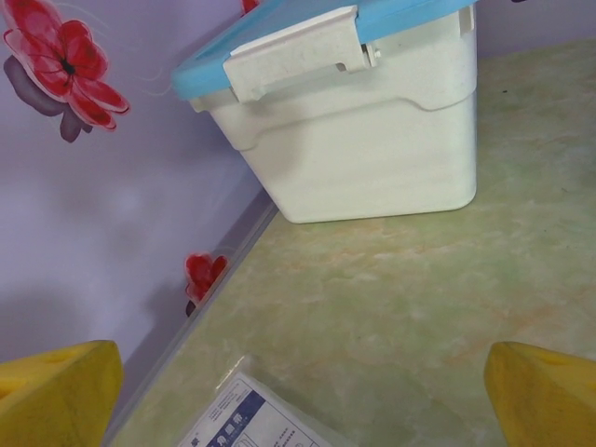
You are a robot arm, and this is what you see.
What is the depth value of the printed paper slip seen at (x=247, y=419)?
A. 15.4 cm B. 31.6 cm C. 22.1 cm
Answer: C.
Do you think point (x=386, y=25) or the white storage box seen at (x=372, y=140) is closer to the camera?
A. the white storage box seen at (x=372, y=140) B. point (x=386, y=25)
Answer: B.
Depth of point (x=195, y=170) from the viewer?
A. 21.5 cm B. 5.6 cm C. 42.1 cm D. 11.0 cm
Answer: C.
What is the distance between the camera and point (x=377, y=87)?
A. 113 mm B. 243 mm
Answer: B.
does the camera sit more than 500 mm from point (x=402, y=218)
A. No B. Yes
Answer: A.
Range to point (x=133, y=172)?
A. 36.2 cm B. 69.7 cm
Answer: A.
